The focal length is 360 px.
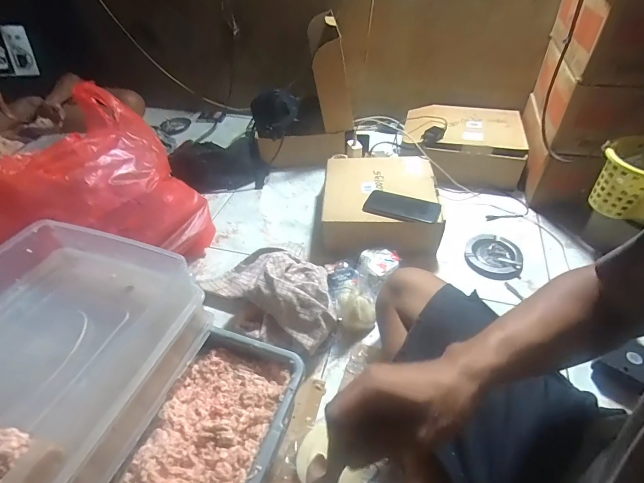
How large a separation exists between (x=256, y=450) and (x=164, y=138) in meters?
1.11

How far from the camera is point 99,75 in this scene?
1.37 m

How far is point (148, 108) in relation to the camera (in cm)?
141.1

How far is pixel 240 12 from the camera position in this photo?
43.55 inches

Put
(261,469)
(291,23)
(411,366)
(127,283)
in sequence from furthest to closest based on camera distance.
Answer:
1. (291,23)
2. (127,283)
3. (261,469)
4. (411,366)

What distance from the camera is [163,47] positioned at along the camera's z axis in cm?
138.1

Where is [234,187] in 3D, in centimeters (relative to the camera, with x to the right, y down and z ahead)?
(-25.4, -15.7, 105.5)

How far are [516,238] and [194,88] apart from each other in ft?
4.15

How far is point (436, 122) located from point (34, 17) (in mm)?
1377

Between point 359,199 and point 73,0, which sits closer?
point 359,199

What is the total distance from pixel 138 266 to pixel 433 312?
45.1cm

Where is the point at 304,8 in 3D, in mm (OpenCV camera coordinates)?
(-48, -635, 987)

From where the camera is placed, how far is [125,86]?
54.83 inches

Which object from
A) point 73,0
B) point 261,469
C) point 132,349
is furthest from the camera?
point 73,0

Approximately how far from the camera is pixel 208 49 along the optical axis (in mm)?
1307

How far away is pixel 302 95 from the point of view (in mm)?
1344

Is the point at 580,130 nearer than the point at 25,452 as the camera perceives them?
No

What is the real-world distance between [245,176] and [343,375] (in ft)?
2.12

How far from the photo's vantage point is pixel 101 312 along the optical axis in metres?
0.51

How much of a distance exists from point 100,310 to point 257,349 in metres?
0.23

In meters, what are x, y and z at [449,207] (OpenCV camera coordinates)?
(0.328, -0.087, 0.934)

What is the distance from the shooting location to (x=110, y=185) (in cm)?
64.0

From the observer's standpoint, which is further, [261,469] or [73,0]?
[73,0]
